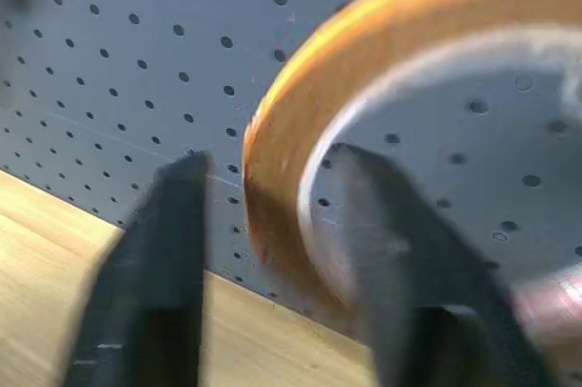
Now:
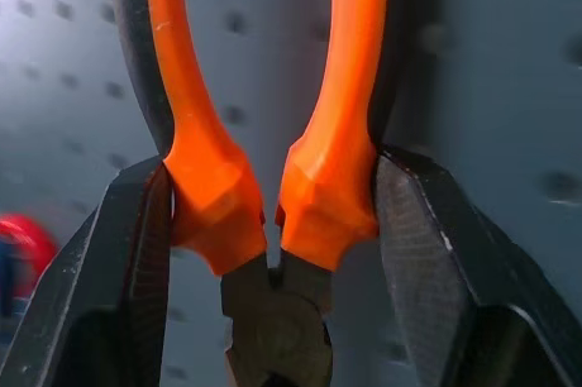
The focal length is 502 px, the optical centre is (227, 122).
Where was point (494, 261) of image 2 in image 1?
on the gripper
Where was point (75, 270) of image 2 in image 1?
on the gripper
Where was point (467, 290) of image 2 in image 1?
on the gripper
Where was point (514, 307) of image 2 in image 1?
on the gripper
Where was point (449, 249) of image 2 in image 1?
on the gripper
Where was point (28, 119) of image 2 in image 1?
out of view
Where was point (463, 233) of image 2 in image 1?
on the gripper
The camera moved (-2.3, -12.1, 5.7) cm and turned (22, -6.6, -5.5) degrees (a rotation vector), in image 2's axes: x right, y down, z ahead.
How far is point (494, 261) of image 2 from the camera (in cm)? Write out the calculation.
Same point in image 1: it moves with the camera, so can't triangulate
Depth by eye: about 6.4 cm
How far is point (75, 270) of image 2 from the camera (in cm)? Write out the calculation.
Same point in image 1: it moves with the camera, so can't triangulate
Depth by eye: about 6.7 cm
